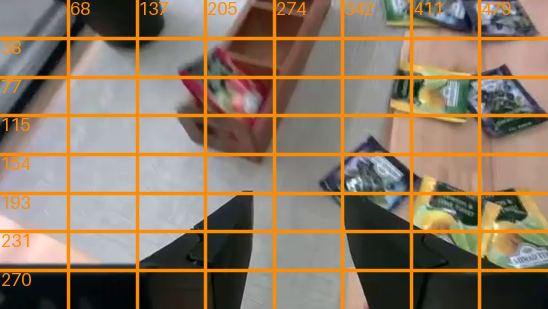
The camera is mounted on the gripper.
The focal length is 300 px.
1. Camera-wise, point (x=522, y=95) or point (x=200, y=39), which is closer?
point (x=522, y=95)
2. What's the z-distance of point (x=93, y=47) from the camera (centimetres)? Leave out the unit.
38.4
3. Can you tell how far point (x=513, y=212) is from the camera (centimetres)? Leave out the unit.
26.0
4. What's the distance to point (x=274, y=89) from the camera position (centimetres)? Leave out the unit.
27.4
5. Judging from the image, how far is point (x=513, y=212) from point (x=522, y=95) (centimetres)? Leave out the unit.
13.5
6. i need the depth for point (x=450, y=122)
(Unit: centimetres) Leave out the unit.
30.6
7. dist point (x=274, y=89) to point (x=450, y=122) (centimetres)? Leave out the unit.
18.9
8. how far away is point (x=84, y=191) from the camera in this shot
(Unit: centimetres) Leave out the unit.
29.7
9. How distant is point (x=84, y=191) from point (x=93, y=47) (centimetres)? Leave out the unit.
20.1
